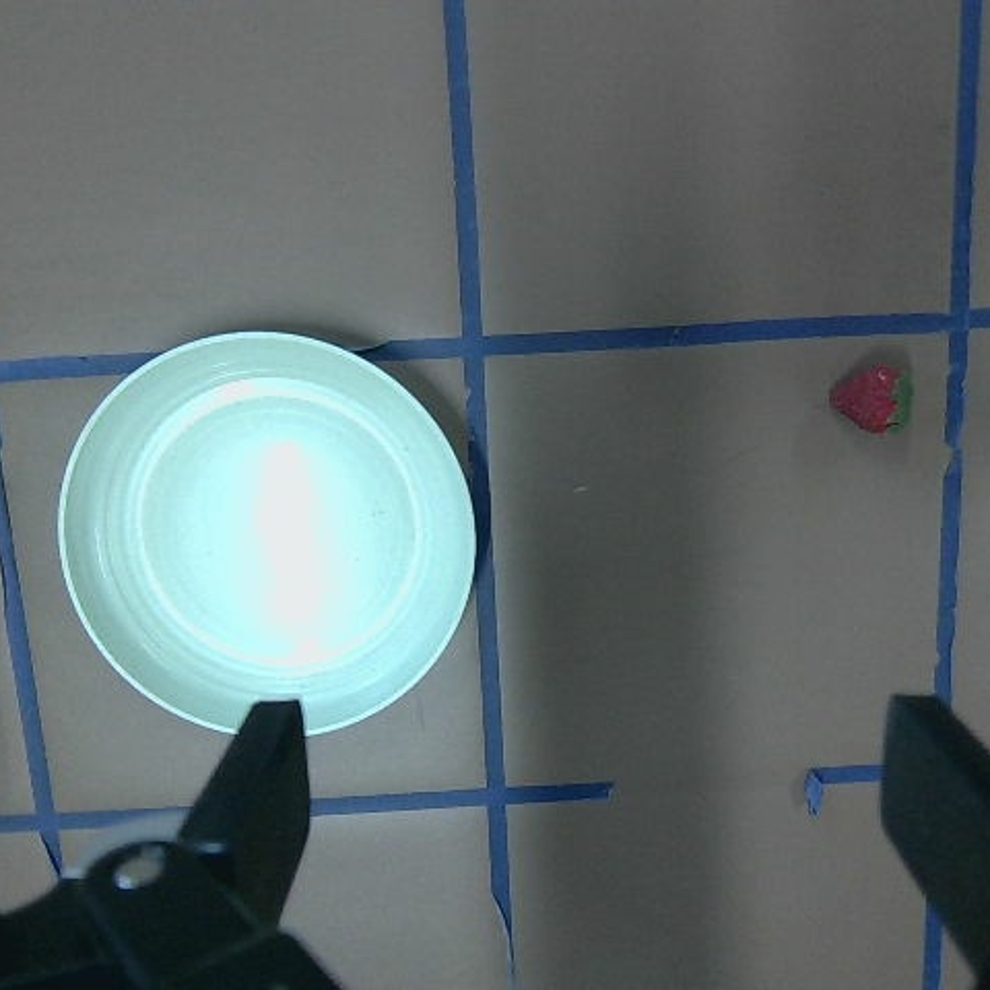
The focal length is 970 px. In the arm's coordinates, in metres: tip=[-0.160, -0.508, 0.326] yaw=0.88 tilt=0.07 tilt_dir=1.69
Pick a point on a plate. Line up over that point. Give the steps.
Plate: pixel (267, 524)
Going straight down, the gripper lands at: (532, 465)
Error right in the image ≈ -0.132 m
Error up in the image ≈ -0.026 m
Image right, in the arm's axes = (cos(yaw), sin(yaw)) = (cos(0.88), sin(0.88)) = (0.637, 0.771)
Image up, in the arm's axes = (-sin(yaw), cos(yaw)) = (-0.771, 0.637)
Move = error right · image right + error up · image up = -0.132 · (0.637, 0.771) + (-0.026) · (-0.771, 0.637) = (-0.064, -0.118) m
New position = tip + move = (-0.160, -0.508) + (-0.064, -0.118) = (-0.224, -0.626) m
Distance to move = √((-0.064)² + (-0.118)²) = 0.134 m
Lined up before the move (within 0.02 m)? 0.134 ≥ 0.02, so no
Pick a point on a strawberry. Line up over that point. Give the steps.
Strawberry: pixel (871, 397)
Going straight down, the gripper lands at: (532, 465)
Error right in the image ≈ 0.158 m
Error up in the image ≈ 0.033 m
Image right, in the arm's axes = (cos(yaw), sin(yaw)) = (cos(0.88), sin(0.88)) = (0.637, 0.771)
Image up, in the arm's axes = (-sin(yaw), cos(yaw)) = (-0.771, 0.637)
Move = error right · image right + error up · image up = 0.158 · (0.637, 0.771) + 0.033 · (-0.771, 0.637) = (0.075, 0.143) m
New position = tip + move = (-0.160, -0.508) + (0.075, 0.143) = (-0.085, -0.365) m
Distance to move = √(0.075² + 0.143²) = 0.161 m
Lined up before the move (within 0.02 m)? 0.161 ≥ 0.02, so no
